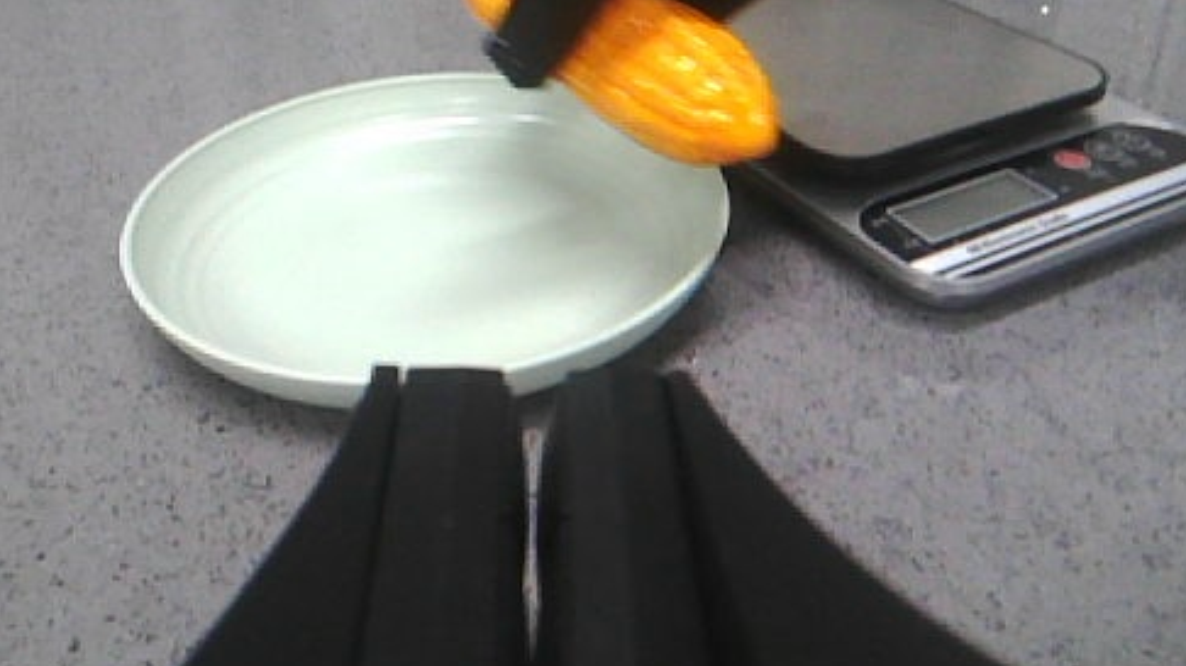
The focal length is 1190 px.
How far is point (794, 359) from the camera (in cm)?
35.8
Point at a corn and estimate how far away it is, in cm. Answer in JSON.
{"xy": [664, 71], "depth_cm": 32.9}
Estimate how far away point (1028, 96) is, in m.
0.430
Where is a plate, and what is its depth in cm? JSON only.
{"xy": [435, 218], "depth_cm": 43.1}
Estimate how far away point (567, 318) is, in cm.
37.4
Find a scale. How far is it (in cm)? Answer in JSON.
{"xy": [957, 147], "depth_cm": 41.1}
